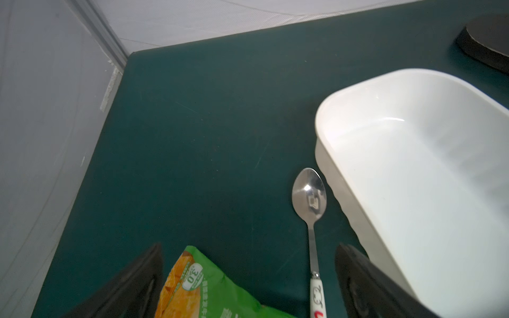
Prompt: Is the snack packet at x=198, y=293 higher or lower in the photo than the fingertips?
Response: In the photo, the snack packet at x=198, y=293 appears lower than the fingertips.

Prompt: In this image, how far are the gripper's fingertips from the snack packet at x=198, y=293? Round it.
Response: 9 centimeters in a straight line.

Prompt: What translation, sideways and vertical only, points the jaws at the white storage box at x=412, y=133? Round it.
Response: Jog 21 centimeters right and 1 centimeter up.

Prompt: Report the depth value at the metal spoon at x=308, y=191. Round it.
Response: Approximately 19 centimeters.

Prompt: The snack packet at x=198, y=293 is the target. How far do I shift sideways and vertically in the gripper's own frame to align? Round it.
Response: You'd move 4 centimeters left and 8 centimeters down.

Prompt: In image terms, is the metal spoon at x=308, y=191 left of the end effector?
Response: No

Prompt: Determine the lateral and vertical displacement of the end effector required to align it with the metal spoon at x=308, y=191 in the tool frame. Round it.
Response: The gripper should go 6 centimeters right and 3 centimeters down.

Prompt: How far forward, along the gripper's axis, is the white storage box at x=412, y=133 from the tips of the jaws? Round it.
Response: 15 centimeters more.

